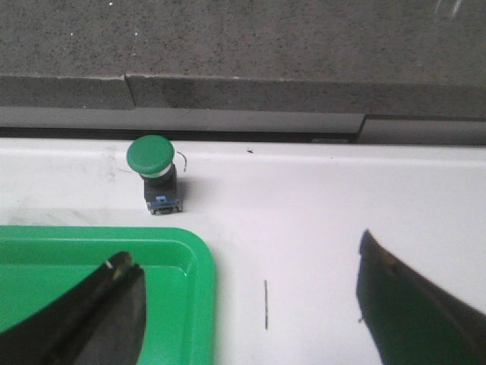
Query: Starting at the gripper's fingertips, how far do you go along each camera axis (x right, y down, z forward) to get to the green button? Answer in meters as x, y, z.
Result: (-0.075, -0.048, 0.184)
